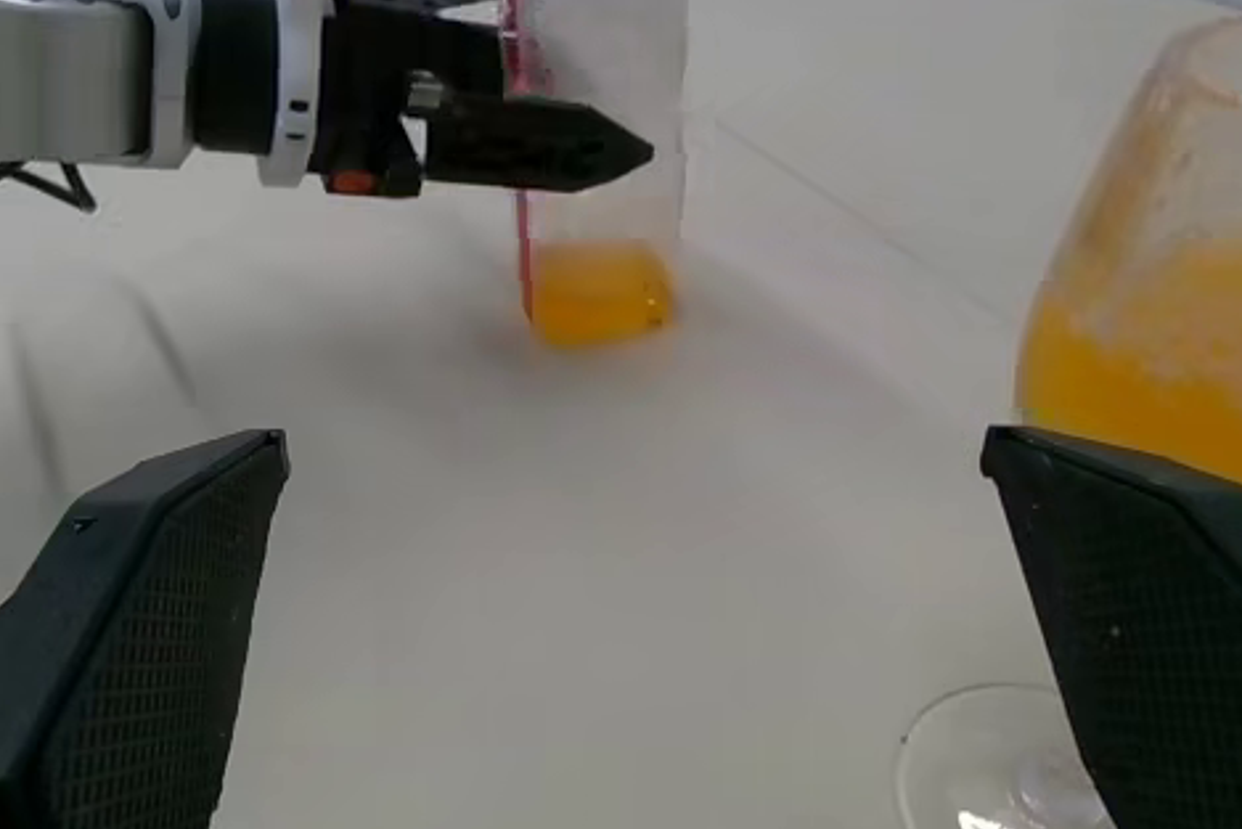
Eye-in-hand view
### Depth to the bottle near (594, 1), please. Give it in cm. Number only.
32.4

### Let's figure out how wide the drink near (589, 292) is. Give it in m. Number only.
0.039

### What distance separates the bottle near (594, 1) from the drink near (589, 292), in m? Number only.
0.108

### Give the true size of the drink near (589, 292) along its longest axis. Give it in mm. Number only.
56

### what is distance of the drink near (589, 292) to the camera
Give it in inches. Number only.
15.3

